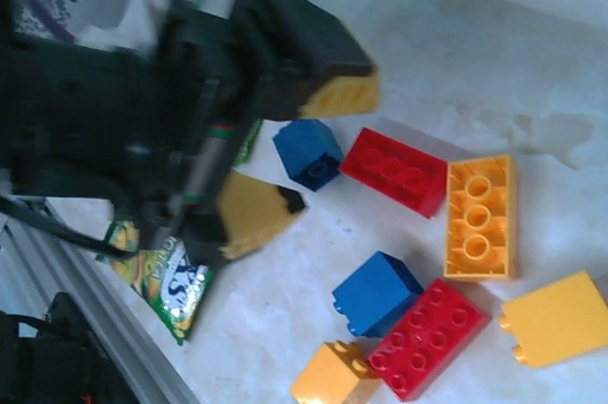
If the yellow brick at pixel 559,322 is pushed straight away from the small blue brick at pixel 381,291, which way does the yellow brick at pixel 559,322 slide in the image, left or right?
right
If a person has spotted the yellow brick at pixel 559,322, is looking rightward in the picture the right advice for finding the red lego at pixel 442,322?
no
